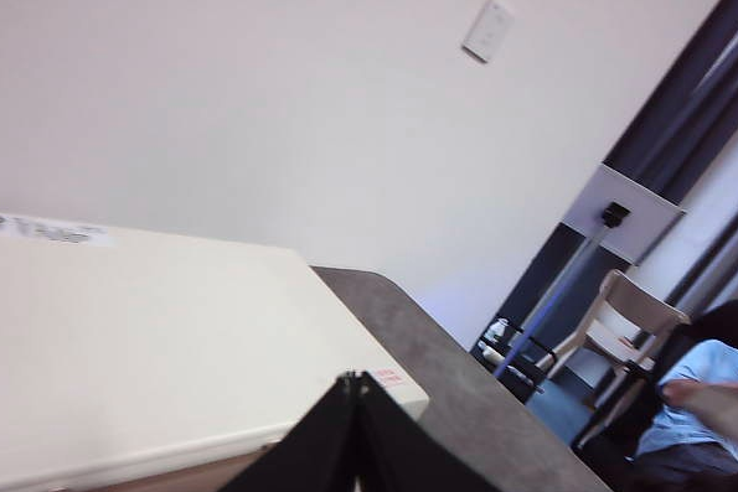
[INFO] required lateral move for the strip label at pixel (x=35, y=228): Left.
[INFO] the strip label at pixel (x=35, y=228) distance from lens: 0.348 m.
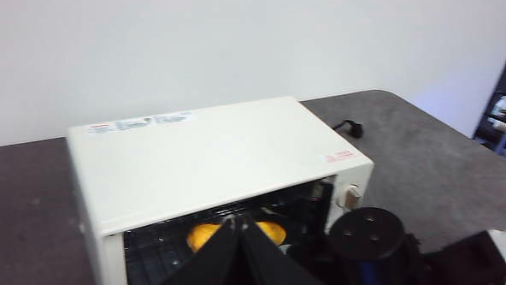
[INFO] required lateral move for the oven at pixel (x=208, y=152): Left.
[INFO] the oven at pixel (x=208, y=152) distance from lens: 0.482 m.
